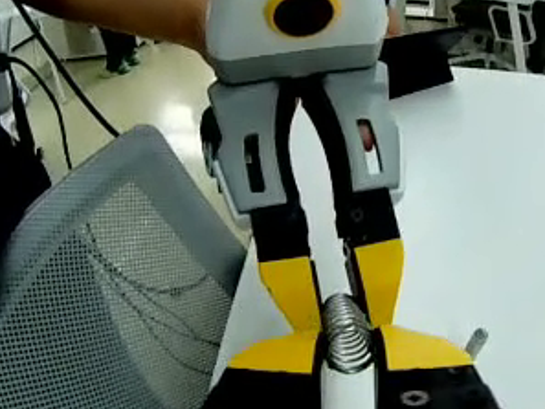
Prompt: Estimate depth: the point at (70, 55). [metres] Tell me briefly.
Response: The point at (70, 55) lies at roughly 3.529 m from the camera.

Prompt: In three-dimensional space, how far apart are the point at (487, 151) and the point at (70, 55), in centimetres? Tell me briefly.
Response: Between the point at (487, 151) and the point at (70, 55), the distance is 419.8 cm.

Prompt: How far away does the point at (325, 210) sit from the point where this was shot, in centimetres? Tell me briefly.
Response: The z-distance from the camera to the point at (325, 210) is 43.2 cm.

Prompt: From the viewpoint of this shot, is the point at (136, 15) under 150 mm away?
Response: no

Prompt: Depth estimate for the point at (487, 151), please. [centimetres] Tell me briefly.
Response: The point at (487, 151) lies at roughly 47.4 cm from the camera.

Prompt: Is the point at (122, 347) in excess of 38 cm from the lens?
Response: no

